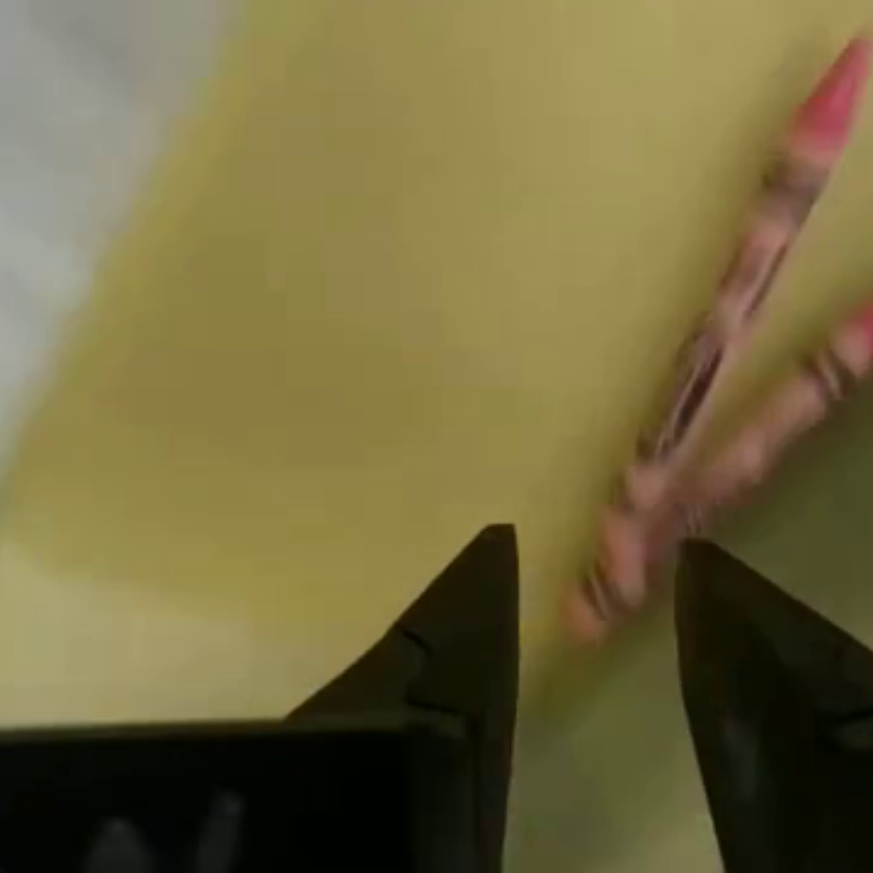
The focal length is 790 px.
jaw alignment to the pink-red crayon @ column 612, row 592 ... Right: 4 millimetres, down: 18 millimetres.
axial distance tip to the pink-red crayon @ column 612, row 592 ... 25 millimetres.
